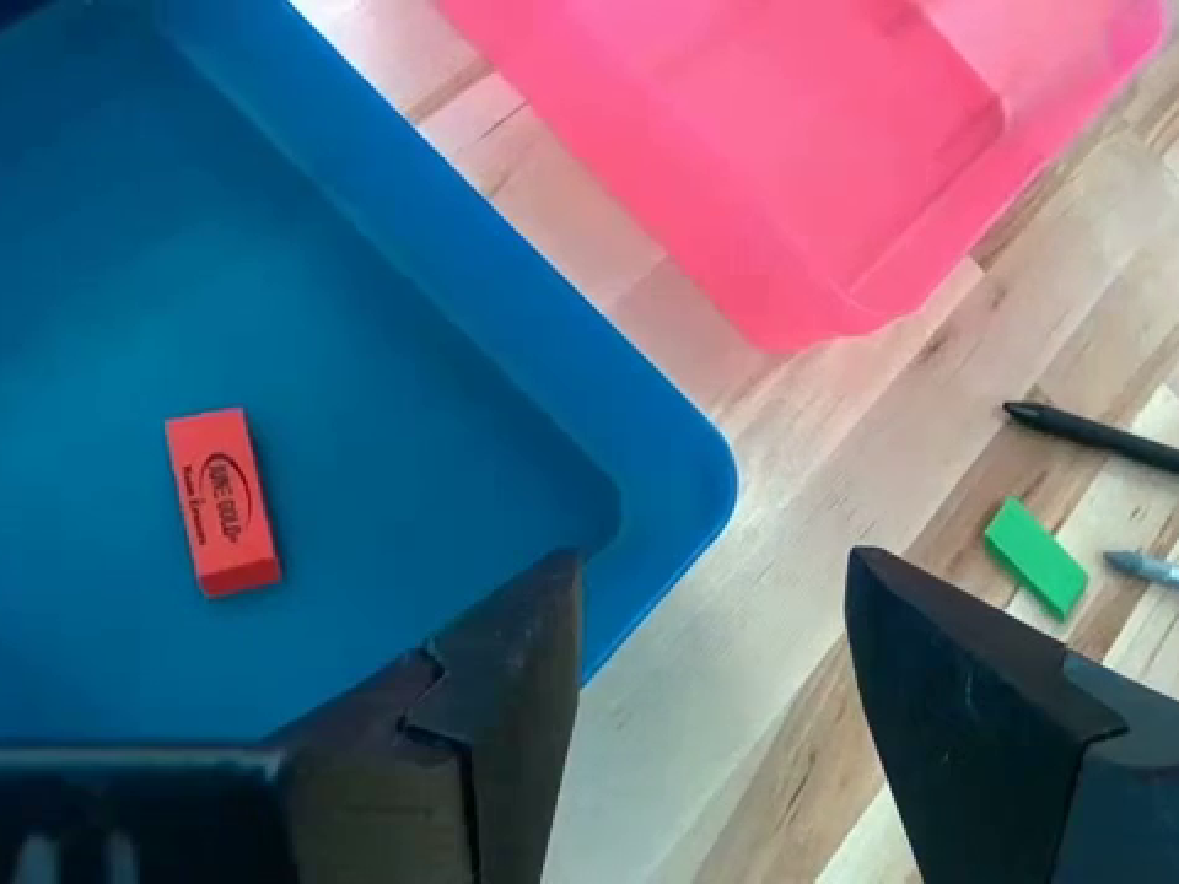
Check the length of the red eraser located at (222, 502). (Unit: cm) From one end to the other, the red eraser located at (222, 502) is roughly 5.1 centimetres.
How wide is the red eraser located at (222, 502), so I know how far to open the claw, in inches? Edge to edge, the red eraser located at (222, 502) spans 0.8 inches.
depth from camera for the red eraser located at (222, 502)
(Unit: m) The red eraser located at (222, 502) has a depth from the camera of 0.219 metres.
